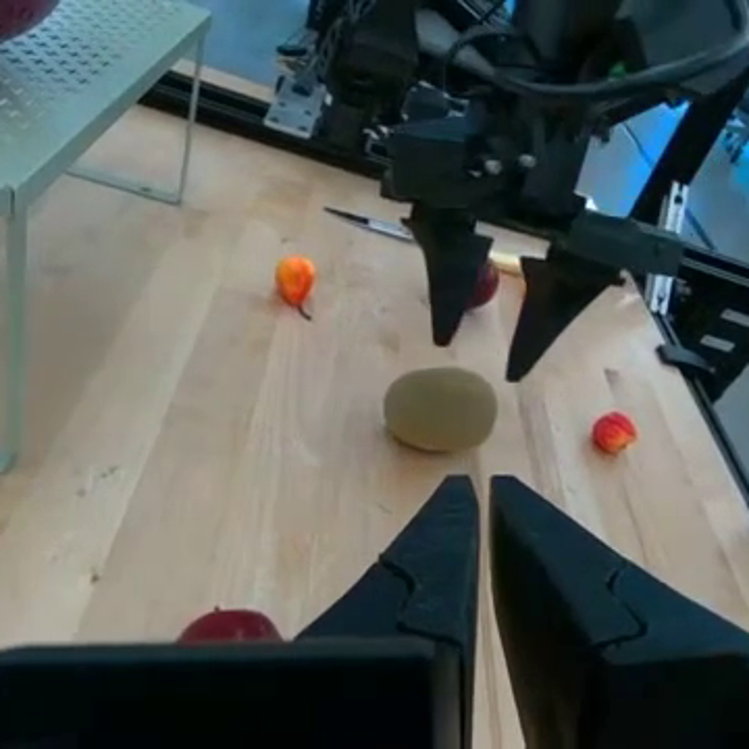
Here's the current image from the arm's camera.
The real width of the brown kiwi is roughly 7.1 cm.
Looking through the camera, the fruit at (614, 429) is about 49.5 cm away.
